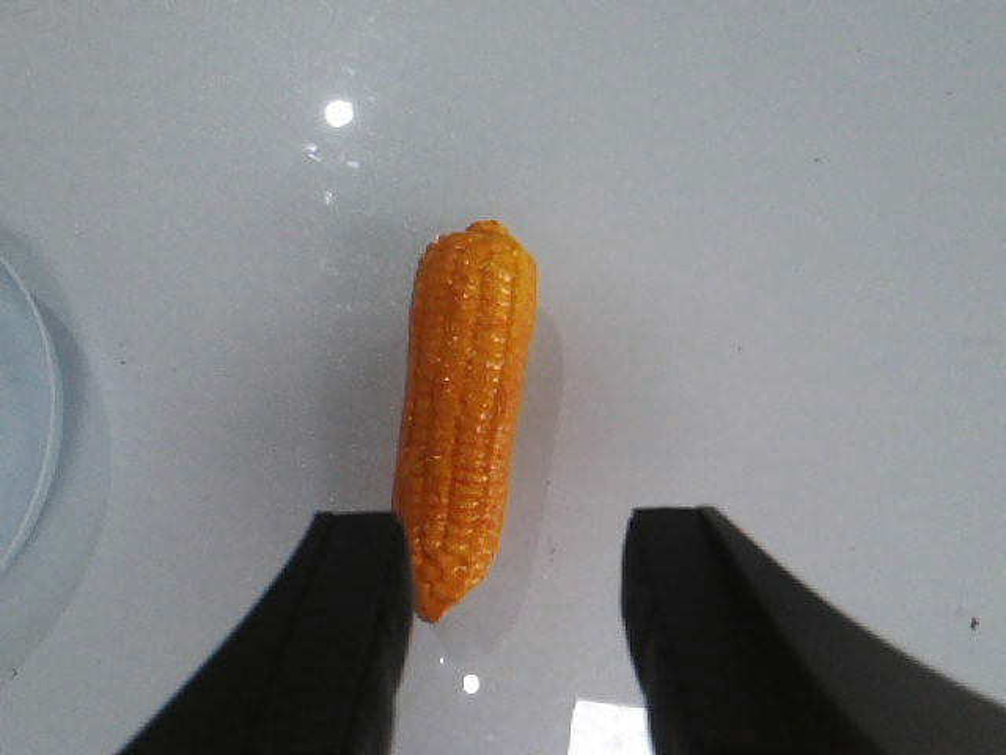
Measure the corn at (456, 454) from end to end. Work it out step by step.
True size ≈ 13.6 cm
Opposite edges: (439, 617), (482, 223)
Size in pixels = √((482 − 439)² + (617 − 223)²) = 396 px
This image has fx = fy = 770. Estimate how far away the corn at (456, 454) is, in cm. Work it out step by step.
Depth = focal length × true size ÷ size in pixels = 770 × 13.6 ÷ 396 = 26.4 cm
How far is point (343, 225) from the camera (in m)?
0.316
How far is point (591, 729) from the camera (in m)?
0.275
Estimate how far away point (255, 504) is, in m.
0.294
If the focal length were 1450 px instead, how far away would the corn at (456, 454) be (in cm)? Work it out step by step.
Depth = focal length × true size ÷ size in pixels = 1450 × 13.6 ÷ 396 = 49.8 cm
